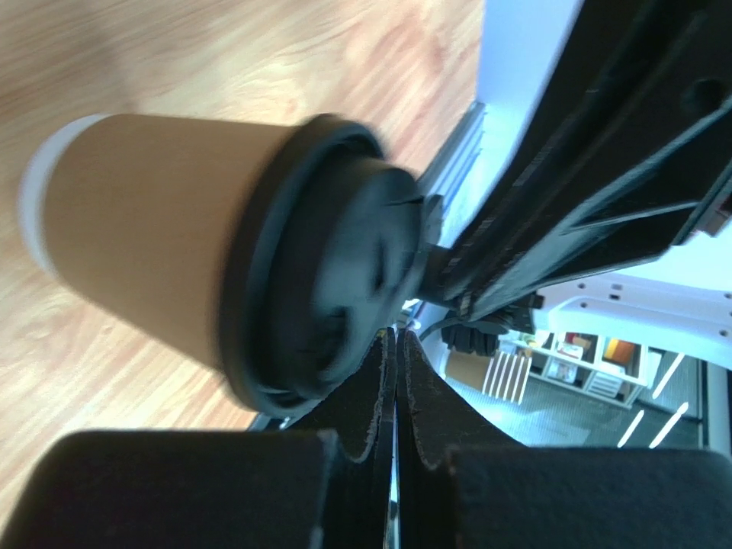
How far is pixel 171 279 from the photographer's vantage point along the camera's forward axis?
4.87 inches

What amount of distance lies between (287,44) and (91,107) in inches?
4.54

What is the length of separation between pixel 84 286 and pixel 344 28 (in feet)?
0.723

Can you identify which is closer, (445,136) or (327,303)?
(327,303)

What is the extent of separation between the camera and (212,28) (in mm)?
203

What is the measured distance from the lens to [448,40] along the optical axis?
0.481 m

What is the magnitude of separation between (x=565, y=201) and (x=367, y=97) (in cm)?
24.9

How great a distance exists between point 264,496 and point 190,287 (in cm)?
9.7

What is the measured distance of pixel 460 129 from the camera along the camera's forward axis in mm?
641

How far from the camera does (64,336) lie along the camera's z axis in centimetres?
18.1

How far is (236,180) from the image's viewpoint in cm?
11.9

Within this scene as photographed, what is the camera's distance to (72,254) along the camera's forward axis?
14.5 cm

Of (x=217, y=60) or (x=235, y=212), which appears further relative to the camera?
(x=217, y=60)

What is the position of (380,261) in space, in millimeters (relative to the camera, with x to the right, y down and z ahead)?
(4, -3, 139)

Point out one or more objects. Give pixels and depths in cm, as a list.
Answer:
- takeout coffee [168,245]: 12.4 cm

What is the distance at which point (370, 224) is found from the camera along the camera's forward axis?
12.7 cm

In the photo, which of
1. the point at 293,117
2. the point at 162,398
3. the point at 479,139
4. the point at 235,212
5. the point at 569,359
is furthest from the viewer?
the point at 569,359

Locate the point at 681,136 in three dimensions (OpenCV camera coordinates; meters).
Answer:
(0.078, -0.034, 0.117)
